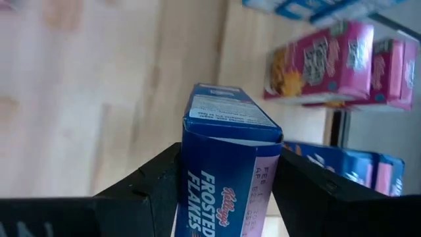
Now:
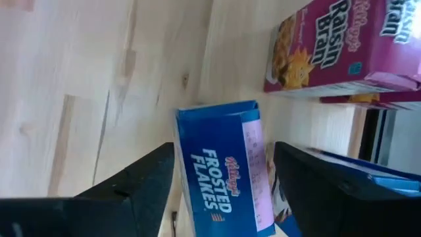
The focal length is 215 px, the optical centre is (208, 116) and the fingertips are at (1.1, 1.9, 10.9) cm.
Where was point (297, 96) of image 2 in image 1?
[287, 102]
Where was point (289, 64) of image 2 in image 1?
[285, 80]
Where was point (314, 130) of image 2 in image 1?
[298, 127]
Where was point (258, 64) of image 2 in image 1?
[258, 79]
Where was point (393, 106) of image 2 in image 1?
[352, 109]
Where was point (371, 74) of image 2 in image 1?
[342, 89]
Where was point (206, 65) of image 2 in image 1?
[221, 80]
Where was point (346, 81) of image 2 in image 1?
[326, 93]
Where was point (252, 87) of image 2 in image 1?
[254, 95]
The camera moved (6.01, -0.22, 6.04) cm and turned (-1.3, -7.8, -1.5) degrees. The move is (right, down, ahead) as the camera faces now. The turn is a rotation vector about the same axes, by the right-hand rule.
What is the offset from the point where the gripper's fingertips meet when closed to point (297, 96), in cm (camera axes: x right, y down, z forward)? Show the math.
Match in image 1: (287, 102)
Lens distortion: small
Corrected for the turn = (287, 102) rotated by (1.3, 7.8, 1.5) degrees = (323, 99)
Shift in x = 323 - 297 = 26 px
Pixels from centre = 323 - 208 = 115 px
Depth = (focal length × move right - pixels from centre × move ahead) / shift = (215 × 6.01 - 115 × 6.04) / 26 = (1292.15 - 694.6) / 26 = 597.55 / 26 = 23.0 cm
Right of the camera = (x - centre x) × depth / focal length = (297 - 208) × 23.0 / 215 = 9.5 cm
Down from the camera = (y - centre y) × depth / focal length = (96 - 116) × 23.0 / 215 = -2.1 cm
From the fingertips = (right, down, depth) - fingertips = (9.5, -2.1, 23.0) - (1.1, 1.9, 10.9) = (8.4, -4.0, 12.1) cm
Would closing now pinch that exact spot? no
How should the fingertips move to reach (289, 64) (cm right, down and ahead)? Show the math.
Match in image 1: (285, 80)
Lens distortion: small
Corrected for the turn = (285, 80) rotated by (1.3, 7.8, 1.5) degrees = (321, 75)
Shift in x = 321 - 289 = 32 px
Pixels from centre = 321 - 208 = 113 px
Depth = (focal length × move right - pixels from centre × move ahead) / shift = (215 × 6.01 - 113 × 6.04) / 32 = (1292.15 - 682.52) / 32 = 609.63 / 32 = 19.1 cm
Right of the camera = (x - centre x) × depth / focal length = (289 - 208) × 19.1 / 215 = 7.2 cm
Down from the camera = (y - centre y) × depth / focal length = (64 - 116) × 19.1 / 215 = -4.6 cm
From the fingertips = (right, down, depth) - fingertips = (7.2, -4.6, 19.1) - (1.1, 1.9, 10.9) = (6.1, -6.5, 8.2) cm
Would closing now pinch that exact spot? no
